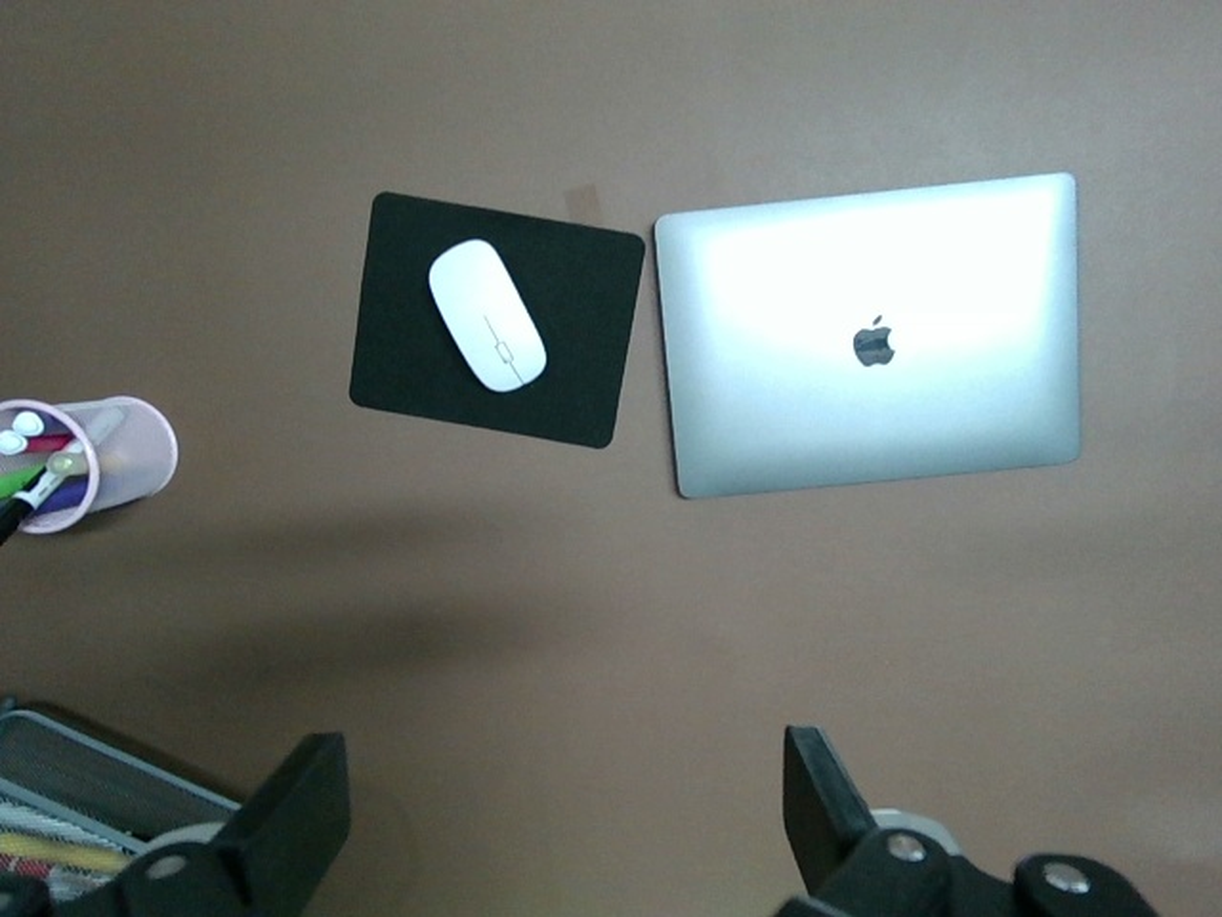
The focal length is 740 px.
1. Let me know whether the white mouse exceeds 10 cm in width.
no
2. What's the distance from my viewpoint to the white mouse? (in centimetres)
53.3 cm
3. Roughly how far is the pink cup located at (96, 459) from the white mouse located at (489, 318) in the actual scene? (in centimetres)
28.2 cm
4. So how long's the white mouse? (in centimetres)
11.1 cm
